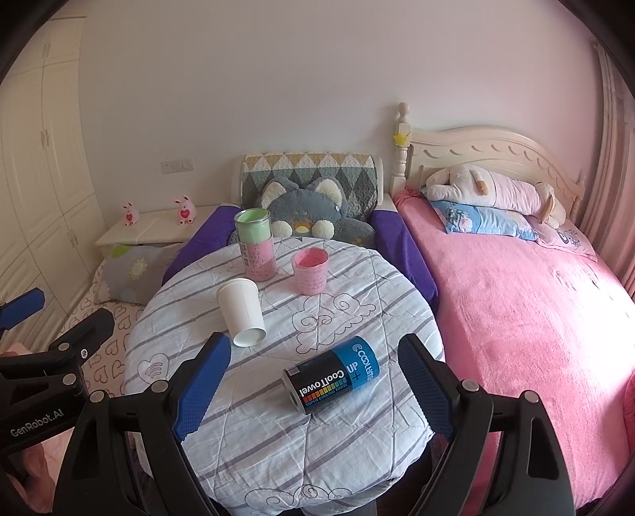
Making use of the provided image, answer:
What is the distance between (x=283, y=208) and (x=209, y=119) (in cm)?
75.5

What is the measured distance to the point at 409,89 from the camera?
0.942 m

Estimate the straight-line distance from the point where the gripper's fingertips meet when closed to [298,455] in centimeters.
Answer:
20.9

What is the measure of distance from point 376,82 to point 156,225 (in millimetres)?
1511

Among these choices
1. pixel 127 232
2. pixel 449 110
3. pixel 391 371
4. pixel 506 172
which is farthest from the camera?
pixel 127 232

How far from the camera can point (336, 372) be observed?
268mm

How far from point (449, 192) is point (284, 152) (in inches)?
33.90

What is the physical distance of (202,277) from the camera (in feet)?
1.637

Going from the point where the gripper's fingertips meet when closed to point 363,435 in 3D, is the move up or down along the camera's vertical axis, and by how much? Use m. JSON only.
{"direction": "down", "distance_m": 0.164}

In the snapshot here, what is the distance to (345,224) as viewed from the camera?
40.46 inches

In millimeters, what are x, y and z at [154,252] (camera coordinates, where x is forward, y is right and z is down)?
(1078, -819, -103)

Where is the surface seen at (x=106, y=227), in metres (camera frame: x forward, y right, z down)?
(1.542, -1.795, -0.390)

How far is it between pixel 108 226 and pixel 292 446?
88.89 inches

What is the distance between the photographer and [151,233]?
3.980ft

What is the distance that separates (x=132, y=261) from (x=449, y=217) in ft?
5.178

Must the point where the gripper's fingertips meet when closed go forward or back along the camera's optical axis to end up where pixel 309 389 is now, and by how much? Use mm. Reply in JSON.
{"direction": "forward", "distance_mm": 125}

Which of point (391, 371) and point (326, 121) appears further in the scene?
point (326, 121)

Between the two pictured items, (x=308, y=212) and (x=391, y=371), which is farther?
(x=308, y=212)

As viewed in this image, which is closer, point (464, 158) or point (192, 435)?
point (192, 435)

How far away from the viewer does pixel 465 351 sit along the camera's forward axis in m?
0.533

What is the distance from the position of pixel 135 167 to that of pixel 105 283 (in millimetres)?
844

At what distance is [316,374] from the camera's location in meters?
0.266

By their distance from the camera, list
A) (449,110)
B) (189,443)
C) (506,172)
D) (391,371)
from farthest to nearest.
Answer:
(506,172)
(449,110)
(391,371)
(189,443)

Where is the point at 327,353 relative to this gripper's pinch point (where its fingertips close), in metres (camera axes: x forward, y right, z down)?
(0.163, 0.017, 0.063)

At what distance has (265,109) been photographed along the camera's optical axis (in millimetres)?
1084

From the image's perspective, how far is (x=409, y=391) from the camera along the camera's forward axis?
11.50 inches

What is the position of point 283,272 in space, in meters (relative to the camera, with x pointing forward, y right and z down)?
(0.511, -0.061, 0.000)
